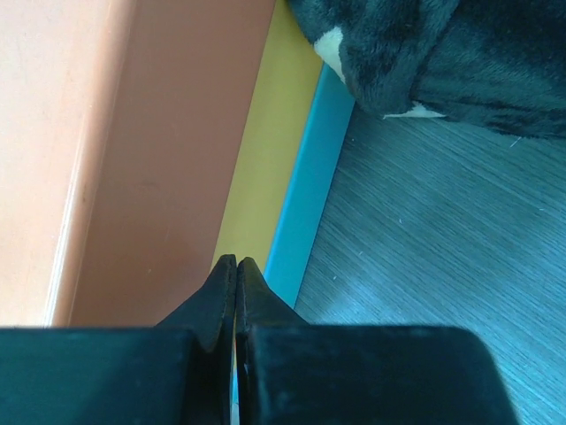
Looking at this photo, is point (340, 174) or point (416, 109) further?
point (340, 174)

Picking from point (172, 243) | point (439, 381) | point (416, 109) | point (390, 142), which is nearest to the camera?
point (439, 381)

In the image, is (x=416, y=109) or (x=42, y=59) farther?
(x=416, y=109)

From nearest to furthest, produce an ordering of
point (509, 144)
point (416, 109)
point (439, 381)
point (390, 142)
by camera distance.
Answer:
point (439, 381)
point (416, 109)
point (509, 144)
point (390, 142)

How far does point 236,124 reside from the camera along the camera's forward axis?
153 mm

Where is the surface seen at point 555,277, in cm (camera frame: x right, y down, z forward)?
(16.0, 3.8, 24.1)

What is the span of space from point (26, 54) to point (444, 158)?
9.61 inches

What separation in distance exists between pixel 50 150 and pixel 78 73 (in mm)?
23

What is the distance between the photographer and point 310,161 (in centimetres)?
25.1

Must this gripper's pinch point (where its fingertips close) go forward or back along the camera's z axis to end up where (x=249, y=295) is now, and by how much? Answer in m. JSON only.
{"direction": "back", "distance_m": 0.049}

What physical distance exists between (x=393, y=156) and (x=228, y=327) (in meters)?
0.231

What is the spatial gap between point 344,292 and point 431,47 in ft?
0.607

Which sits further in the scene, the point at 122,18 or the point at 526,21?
the point at 526,21

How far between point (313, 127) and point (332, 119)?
0.030m

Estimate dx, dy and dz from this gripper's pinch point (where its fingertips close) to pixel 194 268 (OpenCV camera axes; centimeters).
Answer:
(-1.7, 0.3, 0.4)

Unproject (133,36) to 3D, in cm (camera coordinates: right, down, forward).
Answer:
(-4.0, -4.7, 10.0)

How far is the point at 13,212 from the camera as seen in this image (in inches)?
4.41

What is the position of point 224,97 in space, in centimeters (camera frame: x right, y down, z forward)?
(-2.2, -4.3, 14.1)

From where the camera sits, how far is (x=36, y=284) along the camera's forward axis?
10.5 centimetres

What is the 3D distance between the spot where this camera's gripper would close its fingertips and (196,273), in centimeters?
1.9

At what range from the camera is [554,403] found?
0.238m

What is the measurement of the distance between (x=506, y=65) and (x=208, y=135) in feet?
0.379

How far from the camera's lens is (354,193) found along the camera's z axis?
0.292m

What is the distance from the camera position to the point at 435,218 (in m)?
0.269

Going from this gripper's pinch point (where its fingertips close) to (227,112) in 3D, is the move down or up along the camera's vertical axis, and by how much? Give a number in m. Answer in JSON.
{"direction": "up", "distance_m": 0.058}

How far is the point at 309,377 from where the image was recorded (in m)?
0.032

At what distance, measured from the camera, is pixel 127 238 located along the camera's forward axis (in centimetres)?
11.7
